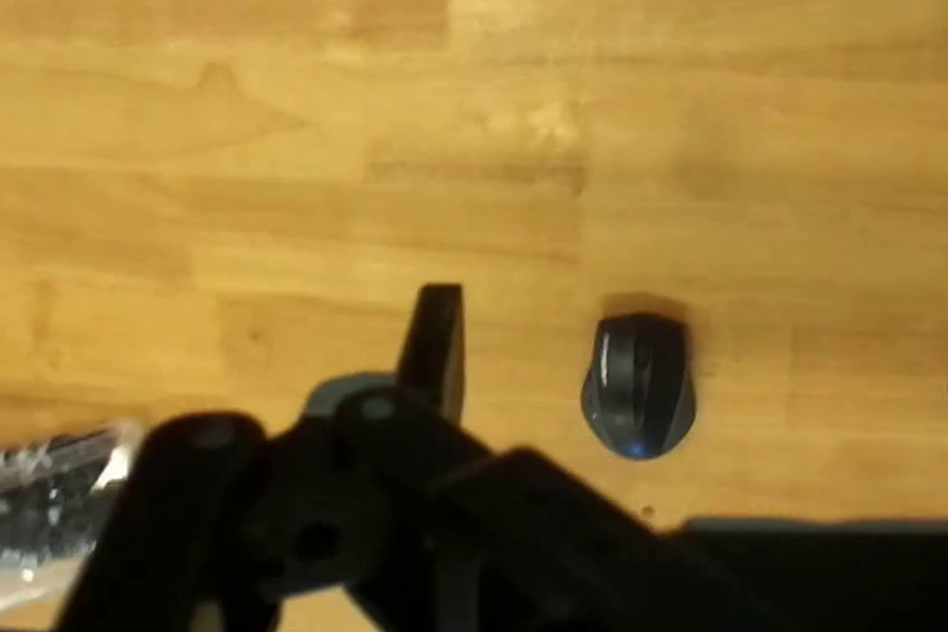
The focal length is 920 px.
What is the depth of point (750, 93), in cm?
51.4
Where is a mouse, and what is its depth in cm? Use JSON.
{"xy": [638, 381], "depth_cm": 54.3}
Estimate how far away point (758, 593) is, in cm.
7.9
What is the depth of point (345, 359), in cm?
59.3
